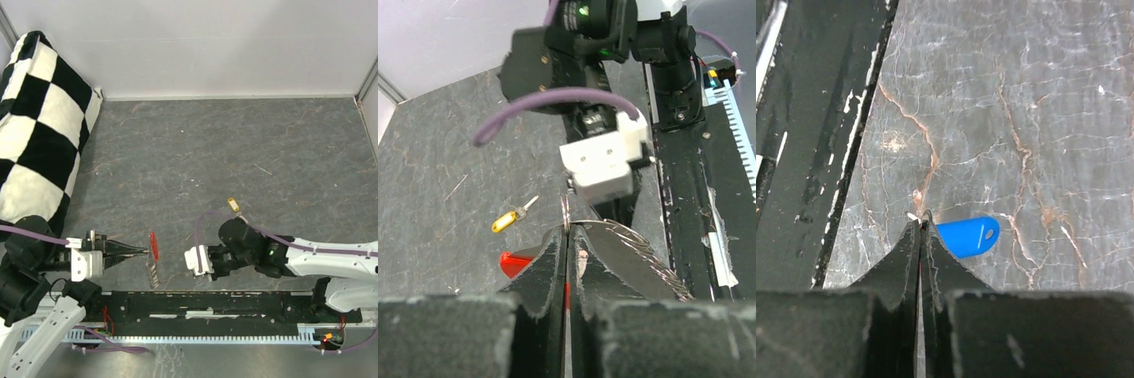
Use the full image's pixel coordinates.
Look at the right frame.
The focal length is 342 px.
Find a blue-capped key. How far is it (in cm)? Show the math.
Location: (970, 236)
Edges: (966, 219), (972, 257)
Size in the image = √((972 - 966)² + (257 - 219)²) = 38 px
True size ≈ 2.3 cm
Depth = focal length · true size / size in the image = 342 · 2.3 / 38 = 20.7 cm
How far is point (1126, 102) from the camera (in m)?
0.256
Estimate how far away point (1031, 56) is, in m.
0.243
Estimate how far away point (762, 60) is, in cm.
20.2
